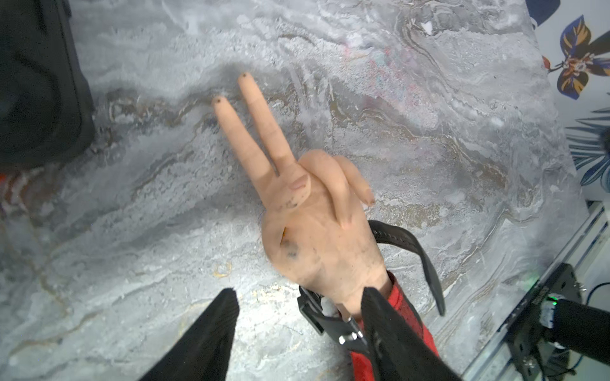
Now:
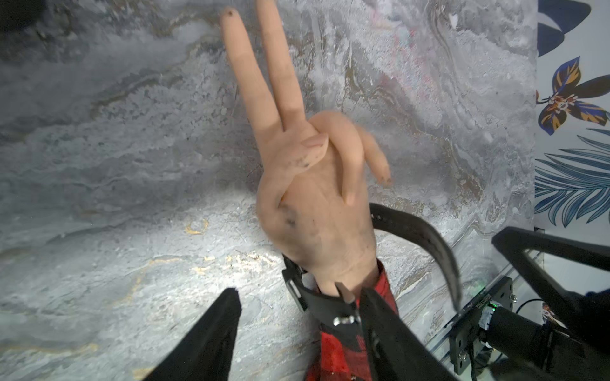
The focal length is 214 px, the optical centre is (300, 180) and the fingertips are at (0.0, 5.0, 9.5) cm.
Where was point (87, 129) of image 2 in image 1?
[131, 209]
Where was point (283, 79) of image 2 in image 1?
[269, 135]
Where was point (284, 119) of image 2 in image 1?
[277, 166]
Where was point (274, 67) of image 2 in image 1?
[261, 127]
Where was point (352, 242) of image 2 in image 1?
[356, 261]
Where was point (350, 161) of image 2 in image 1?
[335, 191]
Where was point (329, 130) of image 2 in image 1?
[313, 168]
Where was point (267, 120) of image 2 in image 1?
[261, 172]
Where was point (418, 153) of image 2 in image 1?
[420, 158]
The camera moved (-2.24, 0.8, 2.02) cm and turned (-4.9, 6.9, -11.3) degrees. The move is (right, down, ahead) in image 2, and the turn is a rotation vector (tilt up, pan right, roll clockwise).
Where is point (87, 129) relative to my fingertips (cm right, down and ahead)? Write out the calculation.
Same point in image 1: (131, 209)
Lens distortion: small, but non-square pixels can throw off triangulation
Estimated depth ≈ 11.8 cm
Right of the camera ≈ -11.8 cm
Down from the camera ≈ -2.6 cm
Offset = (right, down, depth) - fingertips = (-11.8, -2.6, 11.8) - (0.0, 5.0, 9.5) = (-11.8, -7.6, 2.3) cm
Would closing now pinch that exact spot? no
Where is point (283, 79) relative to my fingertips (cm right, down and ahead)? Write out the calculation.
Same point in image 1: (269, 135)
Lens distortion: small
With the camera's turn undone = (269, 135) rotated by (4.9, -6.9, 11.3) degrees = (253, 106)
Shift in x = 253 - 283 = -30 px
Pixels from centre = 253 - 300 = -47 px
Depth = (focal length * move right - pixels from centre * move ahead) / shift = (214 * (-2.24) - (-47) * 2.02) / (-30) = (-479.36 - (-94.94)) / (-30) = -384.42 / (-30) = 12.8 cm
Right of the camera ≈ -1.0 cm
Down from the camera ≈ -5.6 cm
Offset = (right, down, depth) - fingertips = (-1.0, -5.6, 12.8) - (0.0, 5.0, 9.5) = (-1.0, -10.6, 3.3) cm
Would closing now pinch that exact spot? no
